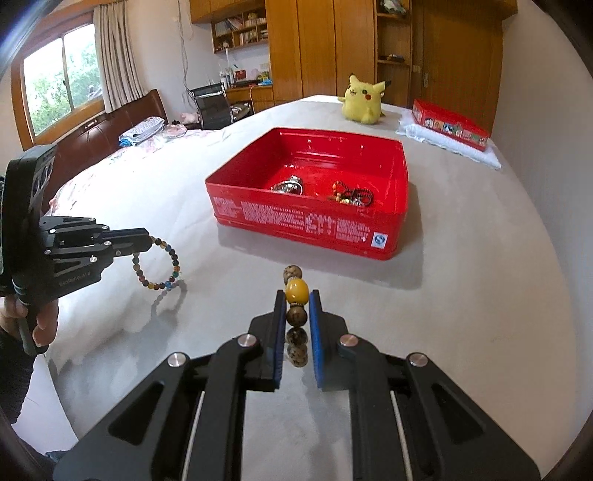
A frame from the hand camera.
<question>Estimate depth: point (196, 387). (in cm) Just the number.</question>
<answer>6.1</answer>
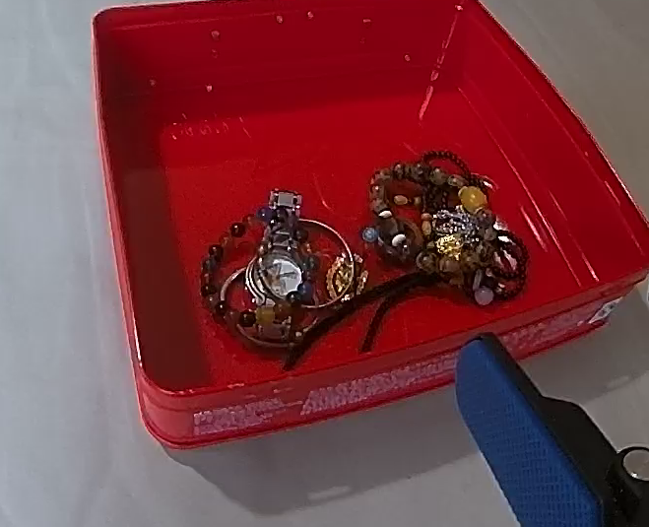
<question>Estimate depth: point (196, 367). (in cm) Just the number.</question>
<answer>26.7</answer>
